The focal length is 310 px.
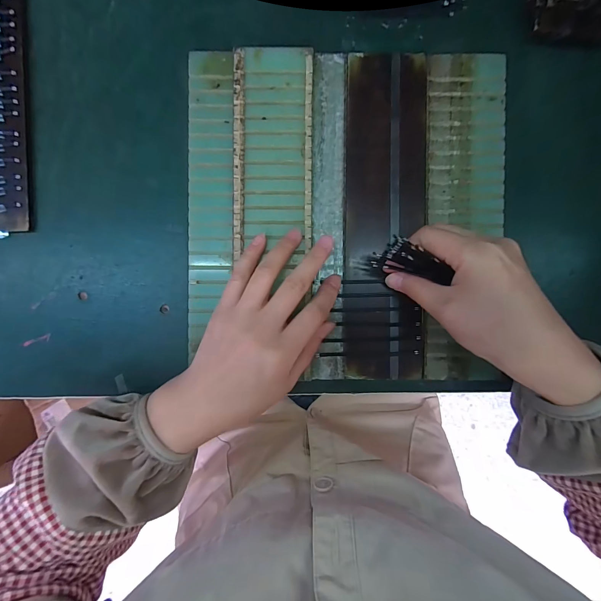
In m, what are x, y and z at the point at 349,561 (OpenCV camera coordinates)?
(0.029, 0.154, 0.181)

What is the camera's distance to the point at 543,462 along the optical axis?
0.203 m

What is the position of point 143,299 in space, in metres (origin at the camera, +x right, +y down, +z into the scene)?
(-0.133, -0.001, 0.259)

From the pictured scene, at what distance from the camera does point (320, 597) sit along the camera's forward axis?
16.7cm

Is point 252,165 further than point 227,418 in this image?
Yes

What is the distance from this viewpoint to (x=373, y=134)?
0.251 metres

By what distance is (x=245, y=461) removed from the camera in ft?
1.182

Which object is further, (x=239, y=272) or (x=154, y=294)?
(x=154, y=294)

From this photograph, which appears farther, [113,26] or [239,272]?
[113,26]

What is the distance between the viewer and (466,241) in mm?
188

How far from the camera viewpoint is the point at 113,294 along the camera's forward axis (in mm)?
257

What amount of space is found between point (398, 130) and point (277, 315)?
0.598 ft

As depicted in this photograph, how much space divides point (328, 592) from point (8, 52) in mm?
447

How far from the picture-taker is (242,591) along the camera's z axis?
0.558 feet

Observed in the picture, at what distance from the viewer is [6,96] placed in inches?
9.74

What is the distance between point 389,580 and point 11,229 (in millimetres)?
365

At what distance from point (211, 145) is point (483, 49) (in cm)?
23.5

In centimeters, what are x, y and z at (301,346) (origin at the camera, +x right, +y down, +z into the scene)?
(0.1, 3.2, 21.4)

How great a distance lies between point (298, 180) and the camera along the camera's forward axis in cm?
24.8

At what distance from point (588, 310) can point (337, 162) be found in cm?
30.8

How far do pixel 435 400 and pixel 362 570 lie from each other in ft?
1.088
